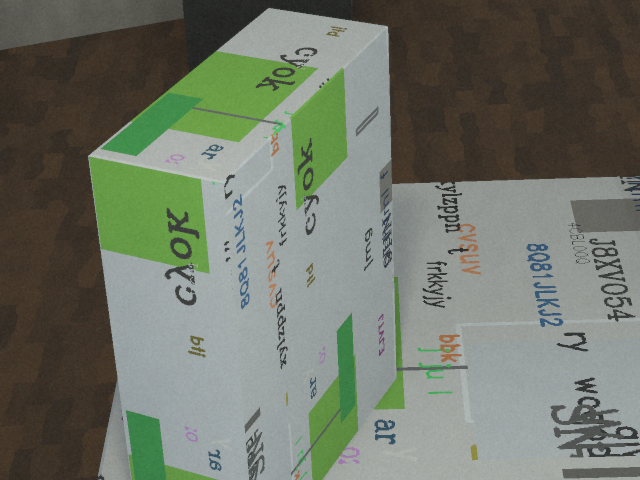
What distance separates the spot at (x=288, y=263) from the camera?
[1] 0.72 m [2] 1.28 m [3] 0.23 m [4] 0.41 m
1

i need the depth for the box located at (x=253, y=254)
[1] 0.36 m [2] 0.19 m [3] 1.32 m [4] 0.69 m
4

What's the depth of the spot at (x=24, y=272) in this frame?
[1] 1.08 m [2] 2.33 m [3] 0.50 m [4] 5.04 m
2

distance camera the spot at (x=205, y=417)
[1] 1.04 m [2] 0.72 m
2

Compute the depth of the spot at (x=87, y=56) in camera coordinates.
[1] 1.48 m [2] 2.95 m [3] 0.37 m [4] 0.75 m
2

Measure how far the spot at (x=289, y=263) and the box located at (x=253, y=254) are from each other.
[1] 0.04 m [2] 0.02 m [3] 0.01 m
1

